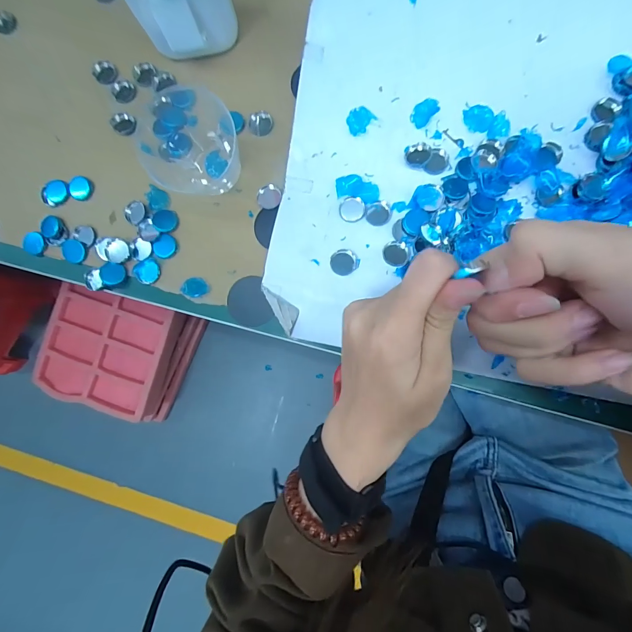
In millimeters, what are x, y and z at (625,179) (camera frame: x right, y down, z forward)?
(211, -93, 228)

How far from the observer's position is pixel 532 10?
23.7 cm

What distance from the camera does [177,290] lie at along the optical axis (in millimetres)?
258

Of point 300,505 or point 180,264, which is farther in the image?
point 180,264

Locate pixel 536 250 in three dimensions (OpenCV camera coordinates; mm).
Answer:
(78, -23, 119)

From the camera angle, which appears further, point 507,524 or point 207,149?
point 507,524

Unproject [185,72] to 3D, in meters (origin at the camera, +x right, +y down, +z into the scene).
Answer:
(-0.106, -0.197, 0.270)

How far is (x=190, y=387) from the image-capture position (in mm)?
1017

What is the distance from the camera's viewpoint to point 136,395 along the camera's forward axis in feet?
2.689

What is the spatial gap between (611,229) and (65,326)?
3.500ft

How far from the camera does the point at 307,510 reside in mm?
210

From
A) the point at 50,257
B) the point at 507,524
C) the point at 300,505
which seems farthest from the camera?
the point at 507,524

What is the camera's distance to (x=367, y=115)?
243 millimetres

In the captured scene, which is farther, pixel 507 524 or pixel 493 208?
pixel 507 524

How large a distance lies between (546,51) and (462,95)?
0.066m

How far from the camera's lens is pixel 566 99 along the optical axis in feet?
0.792

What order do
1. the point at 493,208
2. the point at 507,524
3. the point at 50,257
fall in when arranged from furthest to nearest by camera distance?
the point at 507,524 → the point at 50,257 → the point at 493,208

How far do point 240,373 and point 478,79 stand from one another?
0.953m

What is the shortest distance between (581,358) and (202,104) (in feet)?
0.991

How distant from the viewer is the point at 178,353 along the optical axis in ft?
3.074

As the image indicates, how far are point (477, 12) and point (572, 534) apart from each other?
436mm

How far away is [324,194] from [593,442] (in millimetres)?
368

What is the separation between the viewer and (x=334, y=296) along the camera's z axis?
0.242m
